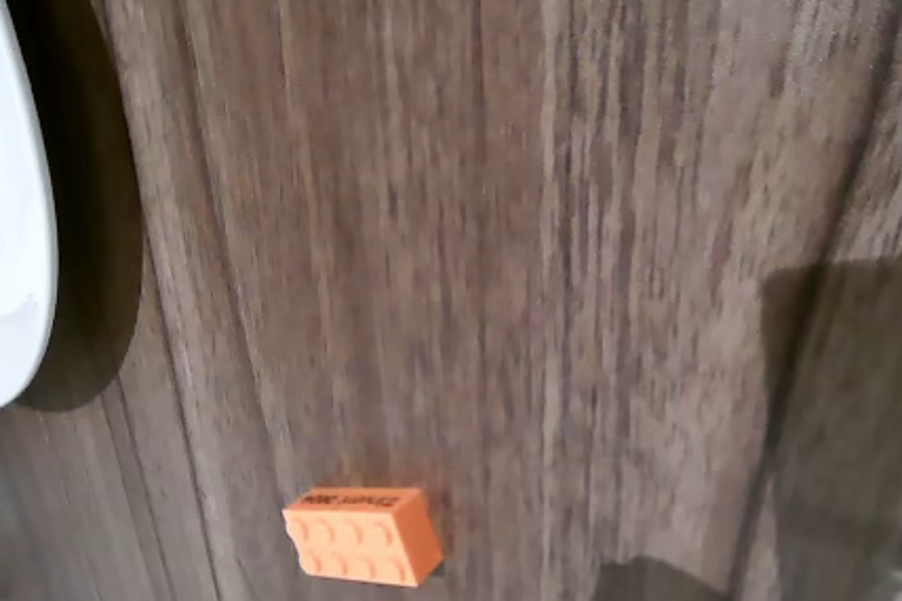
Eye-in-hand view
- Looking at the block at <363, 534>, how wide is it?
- roughly 0.8 inches
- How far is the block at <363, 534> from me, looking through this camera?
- It's 6.2 inches away.
